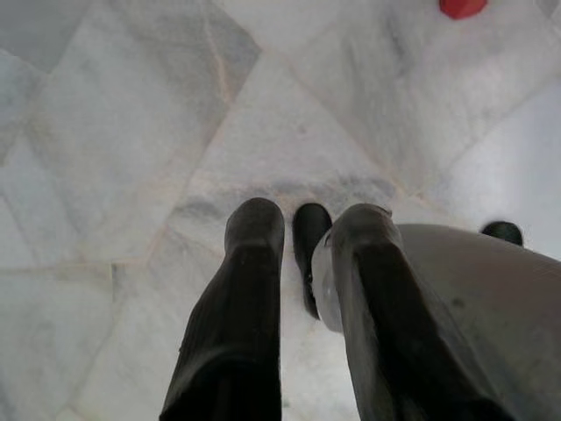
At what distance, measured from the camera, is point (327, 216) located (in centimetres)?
61.7

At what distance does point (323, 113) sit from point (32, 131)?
1.739 feet

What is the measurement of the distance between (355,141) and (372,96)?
84 mm

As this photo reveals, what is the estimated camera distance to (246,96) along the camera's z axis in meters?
0.624

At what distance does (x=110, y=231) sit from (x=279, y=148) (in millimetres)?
342

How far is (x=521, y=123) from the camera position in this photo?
0.602m

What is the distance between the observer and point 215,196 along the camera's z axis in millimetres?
633

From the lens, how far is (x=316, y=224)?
0.602 m

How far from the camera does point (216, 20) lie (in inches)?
24.64

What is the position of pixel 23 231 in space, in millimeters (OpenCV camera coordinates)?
(-480, 45, 654)

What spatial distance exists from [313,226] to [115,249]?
1.188 feet

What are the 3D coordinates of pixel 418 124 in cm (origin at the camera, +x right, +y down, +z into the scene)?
(23.3, -14.1, 61.1)

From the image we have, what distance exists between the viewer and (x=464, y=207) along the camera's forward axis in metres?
0.610

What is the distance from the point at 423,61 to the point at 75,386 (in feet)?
2.804

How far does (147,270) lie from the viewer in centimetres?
64.4

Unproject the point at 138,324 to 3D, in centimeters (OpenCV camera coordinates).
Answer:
(-26.3, 21.5, 64.6)

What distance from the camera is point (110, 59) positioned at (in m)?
0.640

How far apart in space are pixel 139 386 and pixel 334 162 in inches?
21.14
